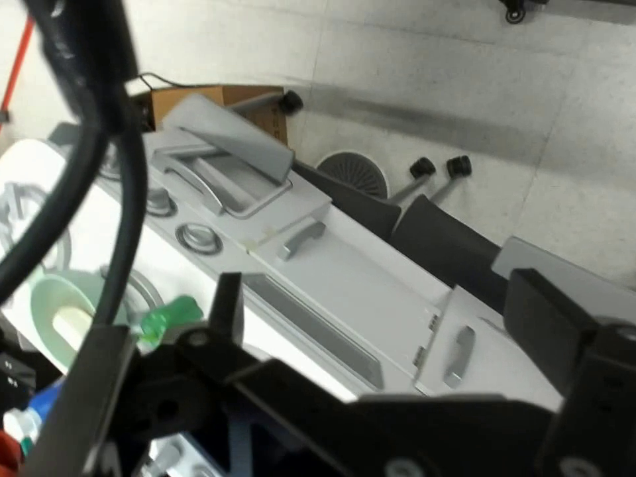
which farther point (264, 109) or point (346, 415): point (264, 109)
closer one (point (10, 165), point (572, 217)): point (10, 165)
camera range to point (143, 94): 115.4 centimeters
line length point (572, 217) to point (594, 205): 5.4 centimeters
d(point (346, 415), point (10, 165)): 66.6 centimeters
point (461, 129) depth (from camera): 125.3 centimeters
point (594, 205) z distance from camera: 119.3 centimeters
